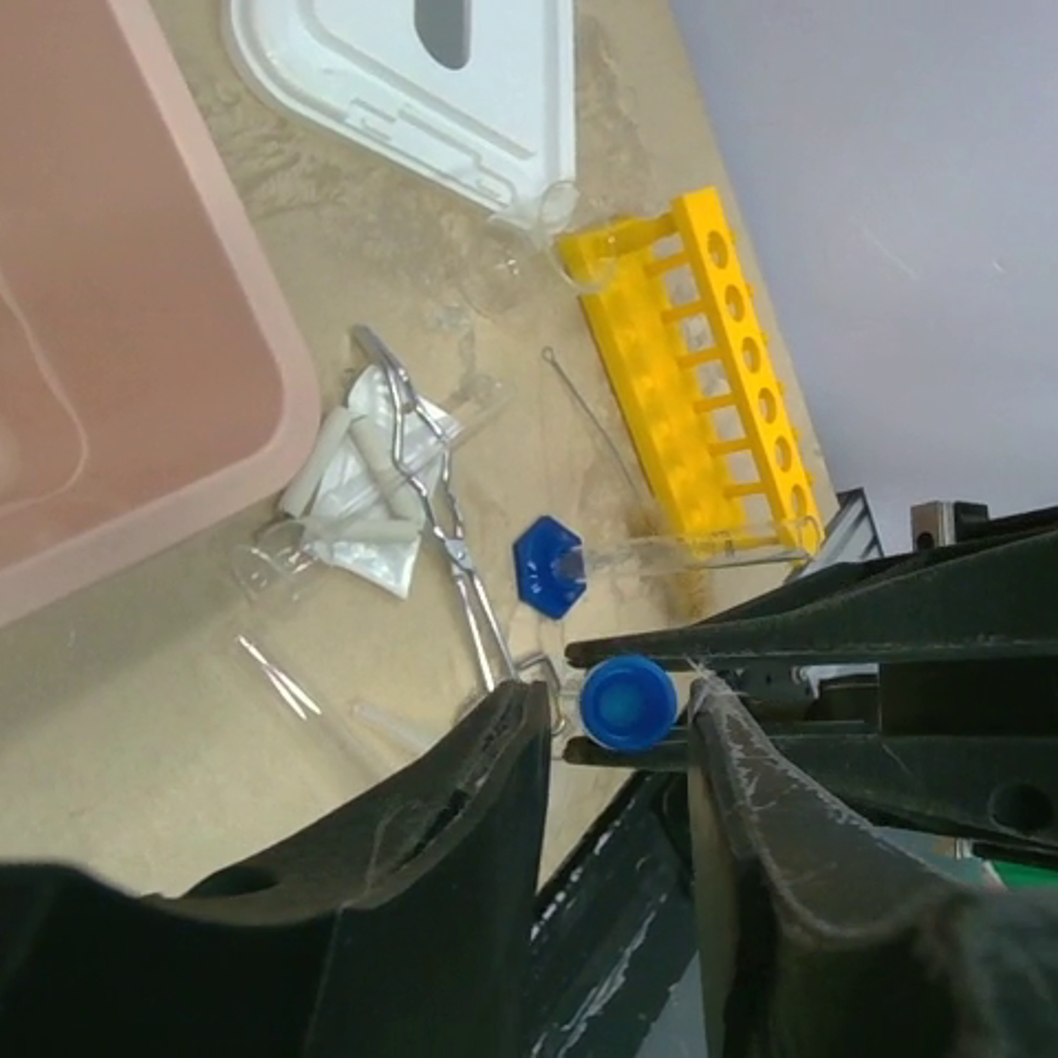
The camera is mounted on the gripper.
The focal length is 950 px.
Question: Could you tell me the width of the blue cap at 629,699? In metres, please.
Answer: 0.013

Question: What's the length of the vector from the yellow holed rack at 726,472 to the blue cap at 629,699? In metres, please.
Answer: 0.537

